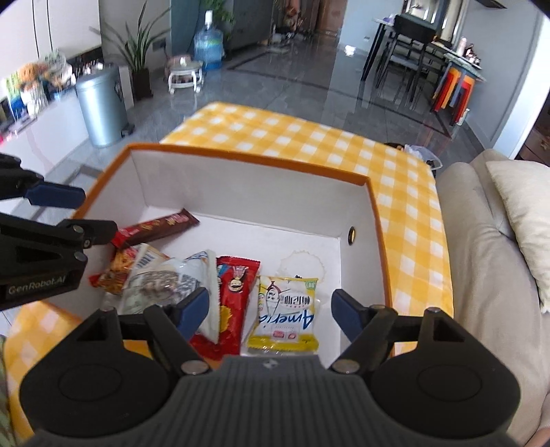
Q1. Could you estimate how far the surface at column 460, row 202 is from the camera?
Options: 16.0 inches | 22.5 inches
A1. 22.5 inches

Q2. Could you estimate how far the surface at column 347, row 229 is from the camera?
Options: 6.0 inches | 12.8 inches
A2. 12.8 inches

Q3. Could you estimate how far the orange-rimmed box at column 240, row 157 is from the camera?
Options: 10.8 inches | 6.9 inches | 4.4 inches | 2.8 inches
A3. 10.8 inches

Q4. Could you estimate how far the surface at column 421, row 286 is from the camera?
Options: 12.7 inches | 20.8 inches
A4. 12.7 inches

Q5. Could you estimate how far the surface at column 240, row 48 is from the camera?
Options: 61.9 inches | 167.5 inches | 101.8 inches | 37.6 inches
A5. 101.8 inches

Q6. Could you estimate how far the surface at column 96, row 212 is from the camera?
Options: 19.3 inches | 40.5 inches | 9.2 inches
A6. 9.2 inches

